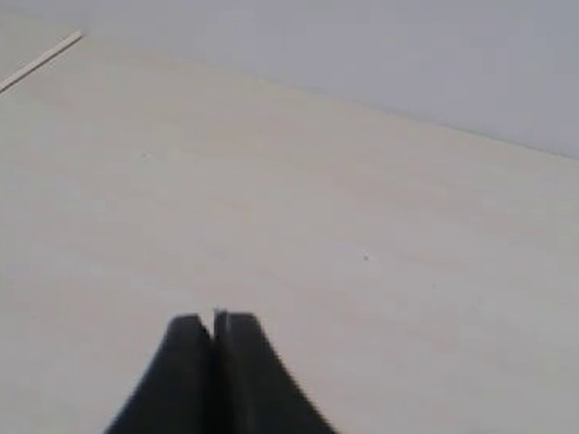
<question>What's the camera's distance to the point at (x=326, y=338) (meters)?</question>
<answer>Roughly 0.431 m from the viewpoint.</answer>
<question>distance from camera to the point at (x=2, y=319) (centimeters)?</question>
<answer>Roughly 39.5 cm from the viewpoint.</answer>
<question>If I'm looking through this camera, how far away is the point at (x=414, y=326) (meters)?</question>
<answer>Its depth is about 0.454 m.</answer>
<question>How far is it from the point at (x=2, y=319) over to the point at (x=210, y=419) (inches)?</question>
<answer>approx 13.1 in</answer>
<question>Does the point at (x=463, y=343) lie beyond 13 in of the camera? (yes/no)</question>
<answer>yes</answer>
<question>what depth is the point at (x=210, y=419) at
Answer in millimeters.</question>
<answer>94 mm or so.</answer>
